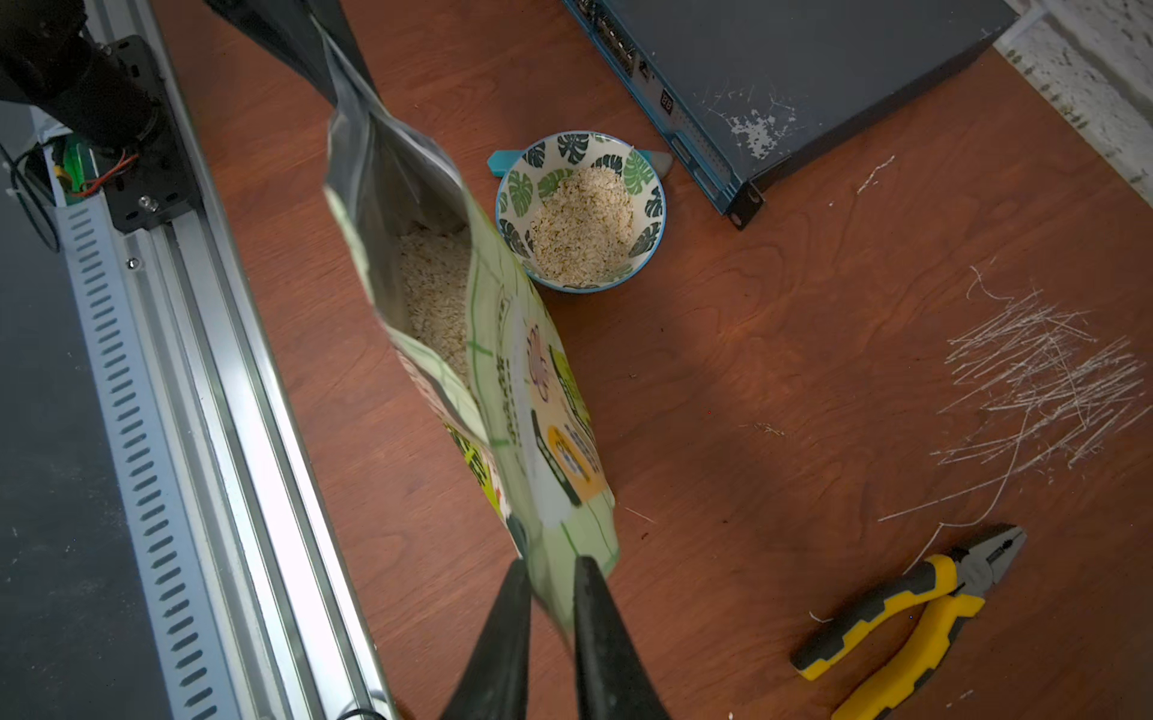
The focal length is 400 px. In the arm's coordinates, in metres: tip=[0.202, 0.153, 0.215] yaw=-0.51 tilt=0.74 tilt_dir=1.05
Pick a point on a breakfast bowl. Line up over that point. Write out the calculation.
Breakfast bowl: at (574, 151)
Where the gripper would land: (556, 511)
Error right in the picture ≈ 0.012 m
Error up in the picture ≈ 0.258 m
Picture right, in the arm's axes = (cos(yaw), sin(yaw)) = (cos(-0.51), sin(-0.51)) = (0.873, -0.488)
Picture up, in the arm's axes = (-sin(yaw), cos(yaw)) = (0.488, 0.873)
Move = error right * picture right + error up * picture up = 0.012 * (0.873, -0.488) + 0.258 * (0.488, 0.873) = (0.136, 0.219) m
New position = tip + move = (0.202, 0.153) + (0.136, 0.219) = (0.338, 0.372) m
Length of the move = sqrt(0.136^2 + 0.219^2) = 0.258 m
Lined up to begin with (within 0.02 m)? 0.258 >= 0.02, so no
